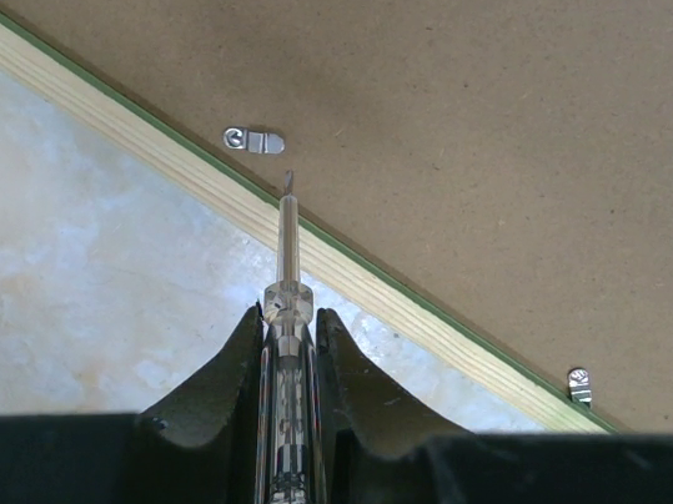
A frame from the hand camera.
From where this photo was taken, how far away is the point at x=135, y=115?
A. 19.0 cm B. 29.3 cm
A
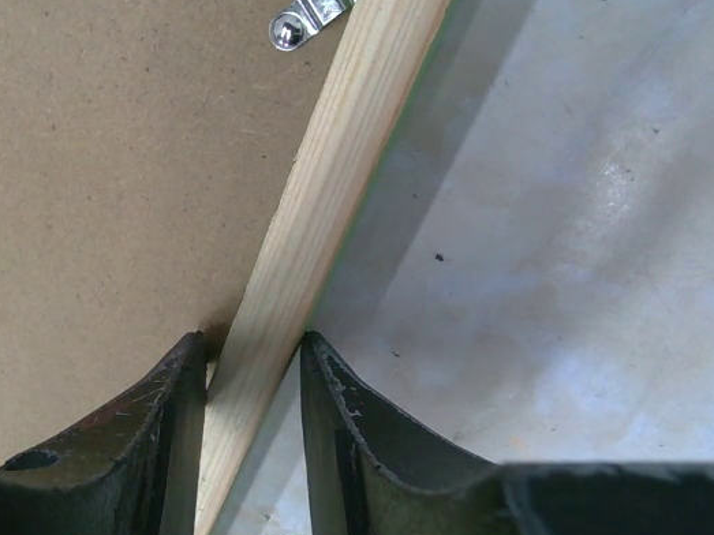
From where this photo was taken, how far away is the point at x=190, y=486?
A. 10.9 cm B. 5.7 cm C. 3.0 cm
A
